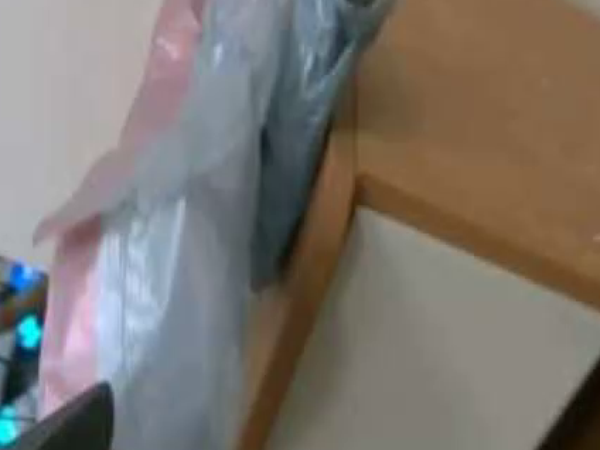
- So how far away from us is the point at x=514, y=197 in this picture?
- roughly 37.2 centimeters
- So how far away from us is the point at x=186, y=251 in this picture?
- roughly 26.2 centimeters
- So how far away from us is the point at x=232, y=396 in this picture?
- roughly 28.4 centimeters
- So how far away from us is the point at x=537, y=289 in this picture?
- roughly 35.8 centimeters
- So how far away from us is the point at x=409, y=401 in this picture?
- roughly 38.7 centimeters
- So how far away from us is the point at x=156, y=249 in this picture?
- roughly 26.2 centimeters
